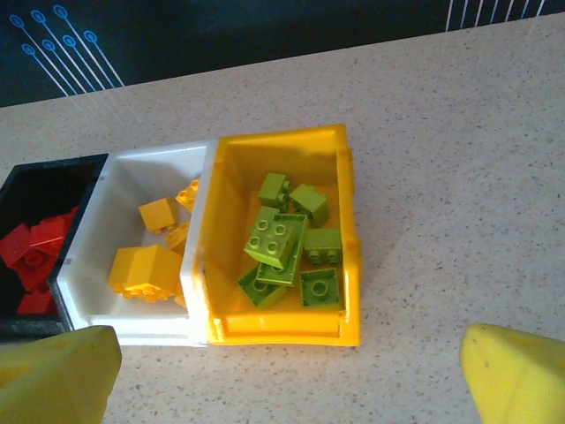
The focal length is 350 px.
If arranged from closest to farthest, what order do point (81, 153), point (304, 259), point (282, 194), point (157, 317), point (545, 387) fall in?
point (545, 387), point (157, 317), point (304, 259), point (282, 194), point (81, 153)

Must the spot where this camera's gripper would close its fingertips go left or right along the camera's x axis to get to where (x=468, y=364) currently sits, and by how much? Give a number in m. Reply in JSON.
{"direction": "right", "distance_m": 0.047}

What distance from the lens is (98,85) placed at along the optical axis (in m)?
0.572

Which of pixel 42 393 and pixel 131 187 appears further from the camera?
pixel 131 187

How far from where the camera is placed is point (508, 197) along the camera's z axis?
32.0 centimetres

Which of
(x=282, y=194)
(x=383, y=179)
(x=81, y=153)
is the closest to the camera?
(x=282, y=194)

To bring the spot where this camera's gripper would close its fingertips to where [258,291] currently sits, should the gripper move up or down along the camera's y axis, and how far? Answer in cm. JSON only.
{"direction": "down", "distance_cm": 2.9}

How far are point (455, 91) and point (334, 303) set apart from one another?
300mm

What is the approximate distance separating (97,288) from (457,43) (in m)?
0.511

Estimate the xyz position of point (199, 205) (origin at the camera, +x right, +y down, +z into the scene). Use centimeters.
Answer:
(-7.1, -0.9, 29.1)

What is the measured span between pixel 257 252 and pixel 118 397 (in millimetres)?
179

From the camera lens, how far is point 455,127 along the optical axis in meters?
0.378

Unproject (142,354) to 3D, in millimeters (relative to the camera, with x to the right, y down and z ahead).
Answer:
(-129, 127, 314)

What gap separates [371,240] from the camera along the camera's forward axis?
1.072 feet

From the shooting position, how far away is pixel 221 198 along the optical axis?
0.297 metres

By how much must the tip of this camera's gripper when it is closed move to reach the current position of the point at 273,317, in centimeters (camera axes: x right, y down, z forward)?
(-1.0, 4.4, 17.2)

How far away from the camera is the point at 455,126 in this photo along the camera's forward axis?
0.378m

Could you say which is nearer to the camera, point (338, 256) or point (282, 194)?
point (338, 256)

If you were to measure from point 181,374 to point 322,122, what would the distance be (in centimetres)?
31.5

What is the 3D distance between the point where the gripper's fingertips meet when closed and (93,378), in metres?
0.049

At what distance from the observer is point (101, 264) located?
30.6 cm

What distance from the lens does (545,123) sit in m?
0.356

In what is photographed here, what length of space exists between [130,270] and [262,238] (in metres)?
0.129

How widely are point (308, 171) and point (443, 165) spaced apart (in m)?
0.140

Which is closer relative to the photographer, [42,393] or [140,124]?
[42,393]

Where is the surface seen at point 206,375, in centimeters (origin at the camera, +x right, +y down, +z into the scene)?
(-6.6, 13.6, 29.2)

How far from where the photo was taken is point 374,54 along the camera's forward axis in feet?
1.561
